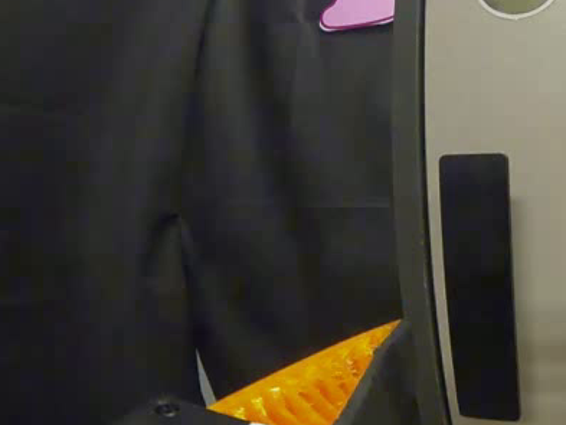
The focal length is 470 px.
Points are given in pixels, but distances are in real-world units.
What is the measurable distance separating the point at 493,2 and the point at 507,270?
15.0 centimetres

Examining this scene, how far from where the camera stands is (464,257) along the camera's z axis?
18.5 cm

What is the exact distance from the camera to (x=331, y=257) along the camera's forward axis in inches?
32.70

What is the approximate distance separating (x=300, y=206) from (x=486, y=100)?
66.8 centimetres

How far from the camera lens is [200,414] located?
97mm

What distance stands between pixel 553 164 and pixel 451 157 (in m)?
0.050

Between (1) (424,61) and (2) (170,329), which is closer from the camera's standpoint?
(1) (424,61)

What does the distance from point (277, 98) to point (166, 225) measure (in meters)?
0.403

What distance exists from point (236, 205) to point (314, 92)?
0.970 ft

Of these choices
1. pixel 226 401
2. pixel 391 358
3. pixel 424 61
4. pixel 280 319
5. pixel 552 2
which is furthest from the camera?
pixel 280 319

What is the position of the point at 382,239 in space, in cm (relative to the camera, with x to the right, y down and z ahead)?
(16.5, 5.1, 76.3)

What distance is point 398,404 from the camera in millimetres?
137

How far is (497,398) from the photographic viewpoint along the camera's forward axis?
0.184 m

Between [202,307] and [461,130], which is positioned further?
[202,307]

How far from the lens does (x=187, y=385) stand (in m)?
1.063

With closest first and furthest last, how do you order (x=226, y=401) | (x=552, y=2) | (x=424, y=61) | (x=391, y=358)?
(x=226, y=401)
(x=391, y=358)
(x=552, y=2)
(x=424, y=61)

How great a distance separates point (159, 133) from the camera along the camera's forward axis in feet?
3.371

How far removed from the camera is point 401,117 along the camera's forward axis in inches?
8.96

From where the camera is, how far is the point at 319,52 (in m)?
0.820

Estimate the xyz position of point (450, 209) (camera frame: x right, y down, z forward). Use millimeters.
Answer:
(71, -1, 187)

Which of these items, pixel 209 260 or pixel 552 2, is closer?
pixel 552 2

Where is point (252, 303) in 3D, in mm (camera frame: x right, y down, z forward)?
(-75, 205, 945)

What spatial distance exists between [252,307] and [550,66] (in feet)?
2.784
